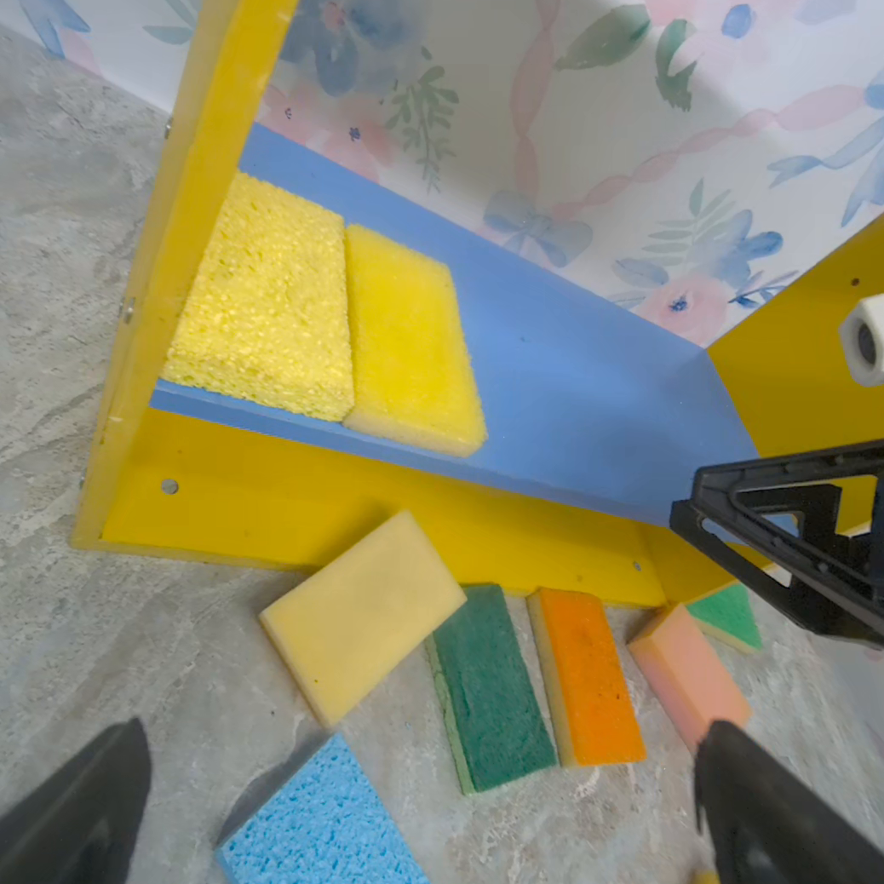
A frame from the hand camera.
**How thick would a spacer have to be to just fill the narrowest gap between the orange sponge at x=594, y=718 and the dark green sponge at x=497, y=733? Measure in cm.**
2.6

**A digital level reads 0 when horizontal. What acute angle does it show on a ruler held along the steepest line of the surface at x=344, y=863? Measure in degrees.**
1

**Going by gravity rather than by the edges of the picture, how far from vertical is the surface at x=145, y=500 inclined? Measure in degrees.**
86

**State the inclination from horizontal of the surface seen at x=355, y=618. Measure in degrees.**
12

